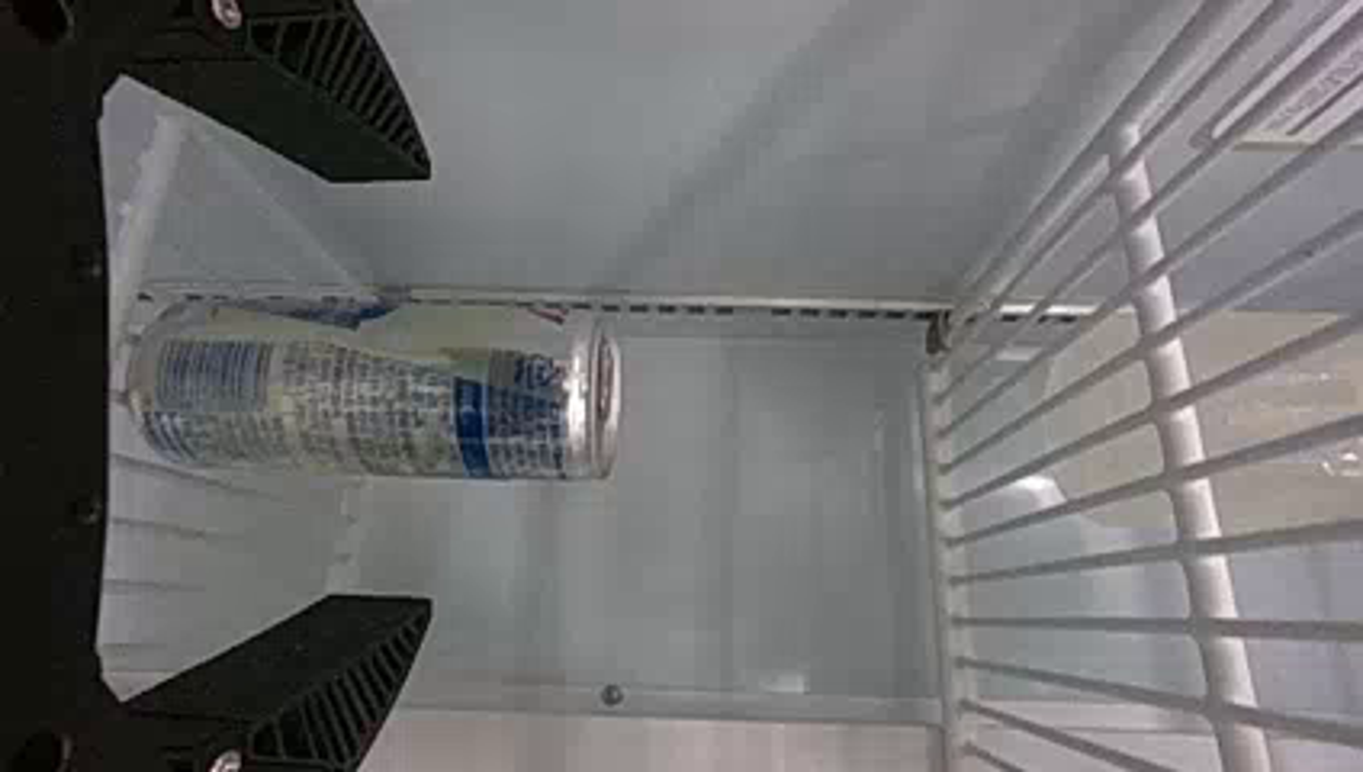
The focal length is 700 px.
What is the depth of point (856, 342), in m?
0.37
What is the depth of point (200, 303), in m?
0.21
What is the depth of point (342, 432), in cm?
19.3
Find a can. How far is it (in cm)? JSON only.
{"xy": [287, 384], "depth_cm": 19.2}
